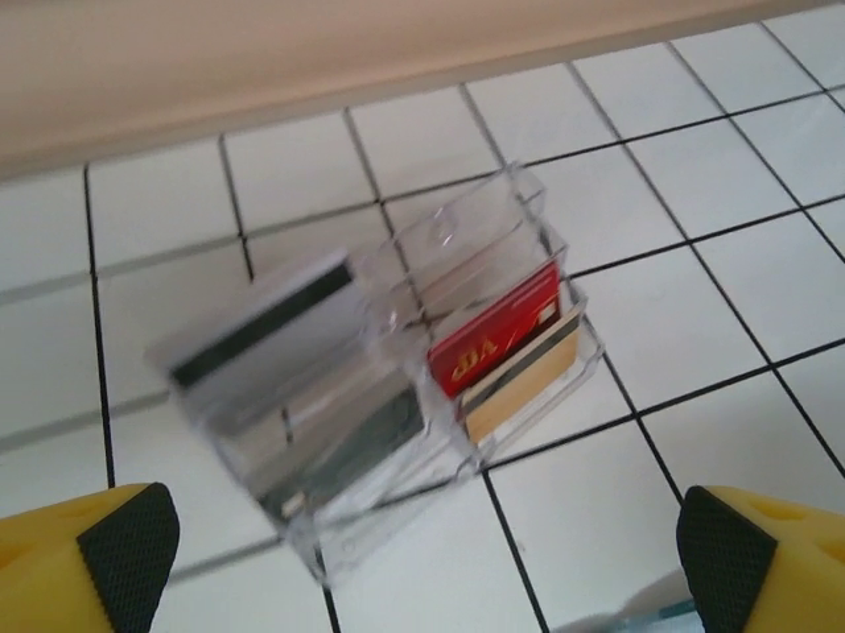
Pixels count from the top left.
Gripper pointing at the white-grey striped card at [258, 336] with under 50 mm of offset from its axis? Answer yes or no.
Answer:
No.
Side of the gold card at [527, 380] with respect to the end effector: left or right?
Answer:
Right.
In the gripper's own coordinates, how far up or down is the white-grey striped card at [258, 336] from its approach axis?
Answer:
Down by 30 mm.
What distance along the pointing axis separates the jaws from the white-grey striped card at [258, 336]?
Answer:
121 mm.
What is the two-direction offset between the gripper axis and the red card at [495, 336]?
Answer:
Right by 36 mm, then down by 54 mm.
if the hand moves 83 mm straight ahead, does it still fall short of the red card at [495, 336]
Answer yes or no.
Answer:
Yes.
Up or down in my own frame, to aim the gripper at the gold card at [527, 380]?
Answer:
Down.
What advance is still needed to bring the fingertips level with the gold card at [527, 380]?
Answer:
181 mm.
